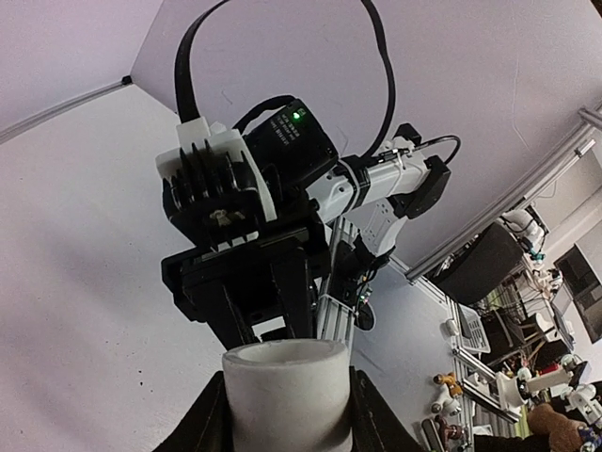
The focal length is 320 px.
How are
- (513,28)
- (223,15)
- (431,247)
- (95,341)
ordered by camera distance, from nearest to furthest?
1. (95,341)
2. (513,28)
3. (223,15)
4. (431,247)

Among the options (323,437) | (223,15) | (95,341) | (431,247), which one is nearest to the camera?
(323,437)

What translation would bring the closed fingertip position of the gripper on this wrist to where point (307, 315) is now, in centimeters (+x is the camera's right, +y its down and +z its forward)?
(0.7, -0.3, 6.6)

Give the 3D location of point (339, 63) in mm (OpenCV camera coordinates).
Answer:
(107, -366, 684)

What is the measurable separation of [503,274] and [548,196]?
332.5 centimetres

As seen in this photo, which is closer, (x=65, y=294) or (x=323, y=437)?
(x=323, y=437)

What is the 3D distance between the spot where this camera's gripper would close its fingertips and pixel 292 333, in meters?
0.064

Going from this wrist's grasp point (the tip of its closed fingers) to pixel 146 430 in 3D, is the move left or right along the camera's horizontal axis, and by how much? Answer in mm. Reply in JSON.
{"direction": "left", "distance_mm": 191}

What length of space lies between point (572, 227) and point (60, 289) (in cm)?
598.5

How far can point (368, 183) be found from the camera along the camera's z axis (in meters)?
0.345

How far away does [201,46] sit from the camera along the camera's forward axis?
28.41 inches

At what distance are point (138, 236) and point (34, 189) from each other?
212 mm

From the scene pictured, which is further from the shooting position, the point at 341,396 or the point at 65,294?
the point at 65,294

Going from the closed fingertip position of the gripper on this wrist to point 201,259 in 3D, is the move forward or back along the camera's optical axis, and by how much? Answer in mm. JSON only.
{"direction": "forward", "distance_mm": 85}

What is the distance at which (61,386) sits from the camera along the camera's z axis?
11.45 inches

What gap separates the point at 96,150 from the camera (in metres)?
0.560

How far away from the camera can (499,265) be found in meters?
1.445

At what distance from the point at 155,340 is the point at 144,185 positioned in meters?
0.313

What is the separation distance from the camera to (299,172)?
0.235m

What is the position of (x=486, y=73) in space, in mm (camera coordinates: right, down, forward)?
(455, -344, 605)

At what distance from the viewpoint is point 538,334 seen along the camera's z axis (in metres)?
3.201

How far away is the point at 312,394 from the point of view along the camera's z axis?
6.9 cm

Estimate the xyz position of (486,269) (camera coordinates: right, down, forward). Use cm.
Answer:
(99.5, 25.4, 143.2)

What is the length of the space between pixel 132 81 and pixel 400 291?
1.007 metres

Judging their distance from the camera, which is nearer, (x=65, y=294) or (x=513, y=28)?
(x=65, y=294)

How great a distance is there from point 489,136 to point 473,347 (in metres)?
0.850

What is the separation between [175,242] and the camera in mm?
553
